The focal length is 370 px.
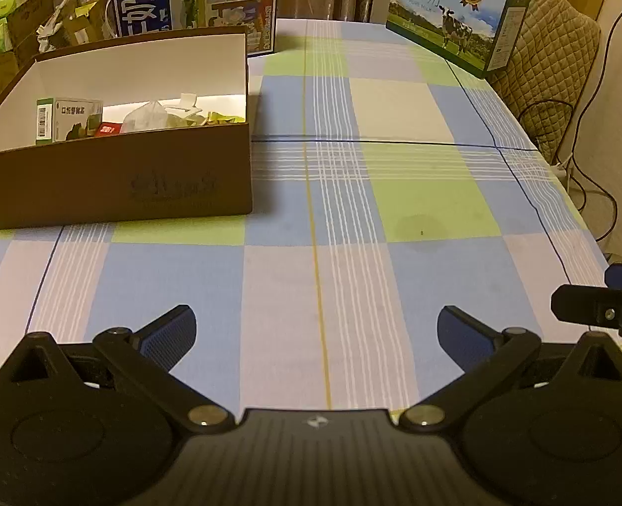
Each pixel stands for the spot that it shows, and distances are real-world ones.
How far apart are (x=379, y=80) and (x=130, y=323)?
1.759ft

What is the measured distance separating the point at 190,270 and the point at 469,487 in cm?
32.9

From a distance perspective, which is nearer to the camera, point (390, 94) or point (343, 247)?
point (343, 247)

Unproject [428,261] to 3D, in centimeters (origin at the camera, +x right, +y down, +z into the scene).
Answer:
(12.1, 1.0, 36.9)

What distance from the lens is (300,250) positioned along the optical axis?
36.7cm

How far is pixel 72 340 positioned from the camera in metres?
0.285

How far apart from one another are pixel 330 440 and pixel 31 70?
23.67 inches

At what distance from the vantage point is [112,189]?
32.8 centimetres

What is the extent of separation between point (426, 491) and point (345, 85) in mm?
603

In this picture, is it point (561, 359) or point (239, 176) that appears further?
point (239, 176)

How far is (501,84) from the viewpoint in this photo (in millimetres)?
802

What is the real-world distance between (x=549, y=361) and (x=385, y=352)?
0.237 meters

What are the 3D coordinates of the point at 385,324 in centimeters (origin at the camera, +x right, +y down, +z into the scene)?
(6.6, 6.4, 32.4)

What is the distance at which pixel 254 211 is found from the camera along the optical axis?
39.4 cm

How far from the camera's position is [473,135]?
514 millimetres

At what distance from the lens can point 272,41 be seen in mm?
590

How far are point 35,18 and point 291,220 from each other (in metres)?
1.328

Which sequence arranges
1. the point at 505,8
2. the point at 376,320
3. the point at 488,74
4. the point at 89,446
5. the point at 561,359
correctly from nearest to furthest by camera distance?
1. the point at 89,446
2. the point at 561,359
3. the point at 376,320
4. the point at 505,8
5. the point at 488,74

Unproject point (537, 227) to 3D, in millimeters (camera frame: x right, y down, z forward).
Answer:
(289, -27, 408)

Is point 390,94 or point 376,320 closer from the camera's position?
point 376,320

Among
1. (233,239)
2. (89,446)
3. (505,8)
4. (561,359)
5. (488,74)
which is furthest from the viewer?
(488,74)

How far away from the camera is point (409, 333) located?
31.9cm

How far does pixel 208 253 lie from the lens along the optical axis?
35.7 cm
